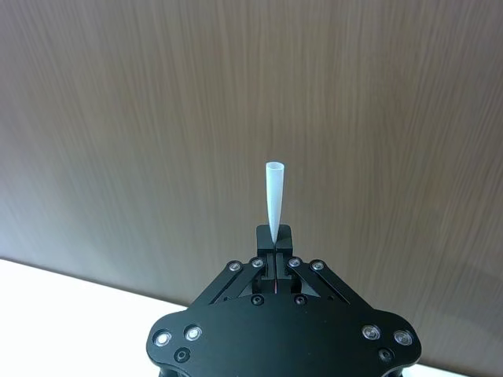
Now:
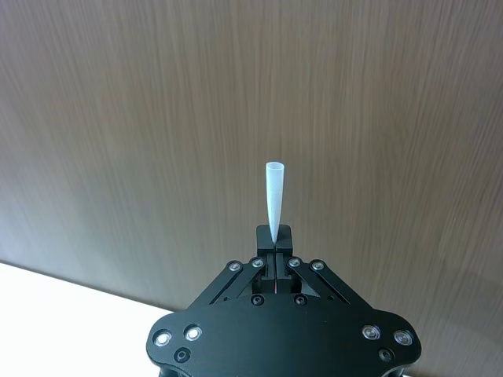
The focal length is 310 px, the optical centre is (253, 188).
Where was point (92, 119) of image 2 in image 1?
[72, 103]
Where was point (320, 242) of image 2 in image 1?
[316, 227]
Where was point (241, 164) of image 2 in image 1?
[230, 146]
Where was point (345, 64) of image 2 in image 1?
[338, 32]
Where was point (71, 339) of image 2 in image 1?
[63, 333]
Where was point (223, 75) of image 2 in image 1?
[207, 48]
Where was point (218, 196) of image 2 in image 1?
[207, 182]
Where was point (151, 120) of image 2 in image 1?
[133, 102]
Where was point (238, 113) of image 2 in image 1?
[225, 91]
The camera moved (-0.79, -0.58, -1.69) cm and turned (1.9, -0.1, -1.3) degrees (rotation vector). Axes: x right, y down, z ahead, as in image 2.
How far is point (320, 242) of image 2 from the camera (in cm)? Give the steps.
Match in image 1: (316, 227)
Lens distortion: small
Without the rotation = (316, 227) rotated by (-1.9, 0.1, 1.3) degrees = (316, 239)
Parallax in x = 316 - 320 = -4 px, too small to triangulate
Estimated depth ≈ 31.3 cm
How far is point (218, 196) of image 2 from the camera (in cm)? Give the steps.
Match in image 1: (207, 182)
Lens distortion: small
Without the rotation = (207, 182) rotated by (-1.9, 0.1, 1.3) degrees = (208, 191)
Parallax in x = 208 - 218 = -10 px
Pixels from centre = 208 - 253 = -45 px
Depth = (focal length · move right - pixels from centre · move ahead) / parallax = (310 · (-0.79) - (-45) · (-1.69)) / (-10) = (-244.9 - 76.05) / (-10) = -320.95 / (-10) = 32.1 cm
